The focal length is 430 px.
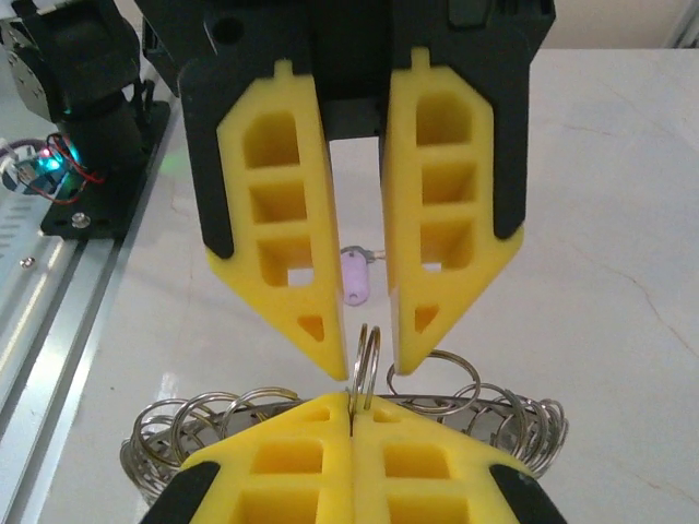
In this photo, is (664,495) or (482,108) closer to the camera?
(482,108)

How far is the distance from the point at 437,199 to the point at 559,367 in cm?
25.4

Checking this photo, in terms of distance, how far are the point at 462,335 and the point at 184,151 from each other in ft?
1.07

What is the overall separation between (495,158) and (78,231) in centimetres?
36.7

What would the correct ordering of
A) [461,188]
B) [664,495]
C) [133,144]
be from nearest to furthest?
[461,188]
[664,495]
[133,144]

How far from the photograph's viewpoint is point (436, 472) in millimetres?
71

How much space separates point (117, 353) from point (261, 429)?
265mm

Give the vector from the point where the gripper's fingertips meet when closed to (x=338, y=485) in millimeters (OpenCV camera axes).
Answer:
(-3, -3, -35)

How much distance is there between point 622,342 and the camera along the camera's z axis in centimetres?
30.7

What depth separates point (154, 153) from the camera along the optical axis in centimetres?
42.5

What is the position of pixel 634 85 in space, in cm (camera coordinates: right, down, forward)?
(36.3, -22.4, 53.9)

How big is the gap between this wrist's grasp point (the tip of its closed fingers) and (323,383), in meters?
0.20

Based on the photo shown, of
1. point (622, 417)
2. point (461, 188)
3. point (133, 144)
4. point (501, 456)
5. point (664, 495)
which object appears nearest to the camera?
point (501, 456)

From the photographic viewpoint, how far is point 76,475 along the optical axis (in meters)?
0.24

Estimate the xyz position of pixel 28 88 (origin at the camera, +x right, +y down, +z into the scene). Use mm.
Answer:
(-239, -130, 319)

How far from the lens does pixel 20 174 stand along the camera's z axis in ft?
1.18

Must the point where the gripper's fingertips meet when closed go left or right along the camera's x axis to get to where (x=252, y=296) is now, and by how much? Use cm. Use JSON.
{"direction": "left", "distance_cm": 2.0}

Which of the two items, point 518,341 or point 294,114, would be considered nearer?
point 294,114

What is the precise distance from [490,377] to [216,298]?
20.5cm

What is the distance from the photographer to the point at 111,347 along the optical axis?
29.6cm

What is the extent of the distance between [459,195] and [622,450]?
258mm

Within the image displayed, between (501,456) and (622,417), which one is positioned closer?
(501,456)

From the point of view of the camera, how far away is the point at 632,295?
1.095ft

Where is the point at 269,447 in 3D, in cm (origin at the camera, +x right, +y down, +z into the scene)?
(-1.3, 3.1, 7.1)

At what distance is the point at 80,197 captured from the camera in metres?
0.37

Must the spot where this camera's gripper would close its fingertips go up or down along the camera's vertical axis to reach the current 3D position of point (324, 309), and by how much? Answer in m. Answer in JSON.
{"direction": "up", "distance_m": 0.024}

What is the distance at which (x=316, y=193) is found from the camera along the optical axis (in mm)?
83
